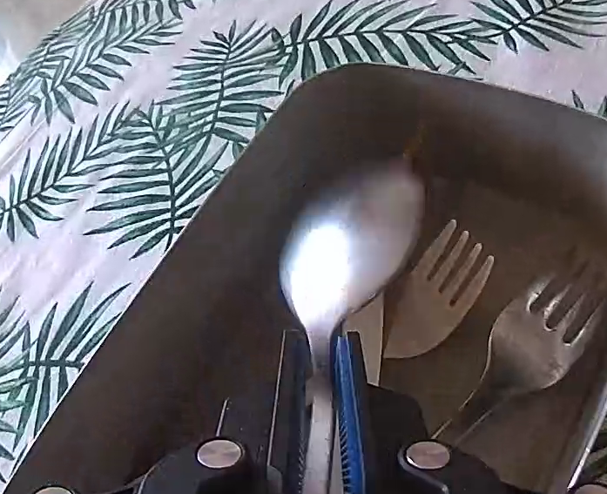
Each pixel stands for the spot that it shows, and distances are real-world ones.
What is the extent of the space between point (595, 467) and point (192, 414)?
0.132 metres

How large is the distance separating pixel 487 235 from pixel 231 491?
13.6 cm

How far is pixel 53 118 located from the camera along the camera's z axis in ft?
1.045

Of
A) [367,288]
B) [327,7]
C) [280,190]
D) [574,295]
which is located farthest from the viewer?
[327,7]

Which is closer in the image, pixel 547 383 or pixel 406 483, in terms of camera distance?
pixel 406 483

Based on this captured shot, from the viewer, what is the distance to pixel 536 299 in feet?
0.494

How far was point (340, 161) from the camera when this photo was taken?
192 millimetres

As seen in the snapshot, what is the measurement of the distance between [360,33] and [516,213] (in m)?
0.146

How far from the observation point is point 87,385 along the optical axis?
0.140 m

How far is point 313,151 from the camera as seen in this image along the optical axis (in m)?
0.185

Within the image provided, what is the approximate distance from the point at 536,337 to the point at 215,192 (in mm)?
104

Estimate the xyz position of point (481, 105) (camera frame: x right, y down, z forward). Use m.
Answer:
(0.055, -0.044, 0.157)

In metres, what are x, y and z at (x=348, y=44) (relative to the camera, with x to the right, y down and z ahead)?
(0.024, -0.107, 0.269)

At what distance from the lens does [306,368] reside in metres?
0.110

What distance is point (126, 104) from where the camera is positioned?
29.7 centimetres

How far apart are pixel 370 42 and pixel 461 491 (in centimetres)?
24.1

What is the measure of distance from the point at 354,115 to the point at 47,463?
0.492 ft

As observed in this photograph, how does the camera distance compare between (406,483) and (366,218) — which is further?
(366,218)

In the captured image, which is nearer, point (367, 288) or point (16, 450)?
point (367, 288)

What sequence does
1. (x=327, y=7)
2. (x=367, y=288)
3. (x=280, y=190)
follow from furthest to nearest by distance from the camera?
(x=327, y=7), (x=280, y=190), (x=367, y=288)

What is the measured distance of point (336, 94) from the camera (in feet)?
0.584

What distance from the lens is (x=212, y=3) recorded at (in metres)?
0.336

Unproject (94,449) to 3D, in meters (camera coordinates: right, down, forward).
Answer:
(-0.063, 0.061, 0.145)
